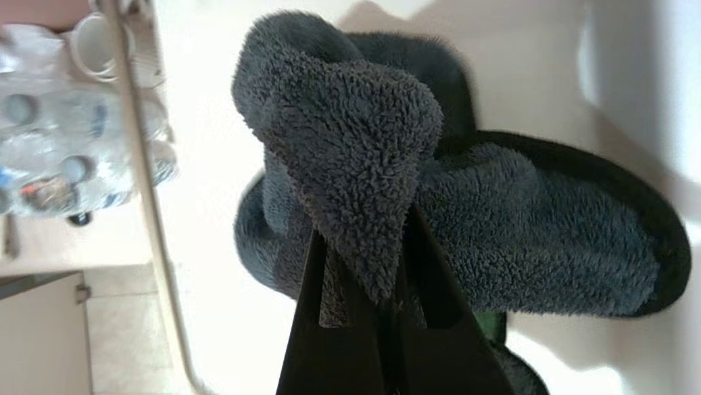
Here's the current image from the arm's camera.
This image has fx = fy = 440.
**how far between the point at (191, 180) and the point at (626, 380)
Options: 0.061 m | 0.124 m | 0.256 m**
0.256 m

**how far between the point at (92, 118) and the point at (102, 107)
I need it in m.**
0.019 m.

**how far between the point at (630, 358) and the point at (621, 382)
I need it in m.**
0.014 m.

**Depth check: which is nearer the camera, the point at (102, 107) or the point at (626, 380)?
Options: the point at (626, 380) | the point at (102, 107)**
the point at (626, 380)

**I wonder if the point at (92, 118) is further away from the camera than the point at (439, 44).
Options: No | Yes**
Yes

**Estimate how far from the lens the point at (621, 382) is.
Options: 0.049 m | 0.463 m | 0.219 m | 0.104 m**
0.219 m

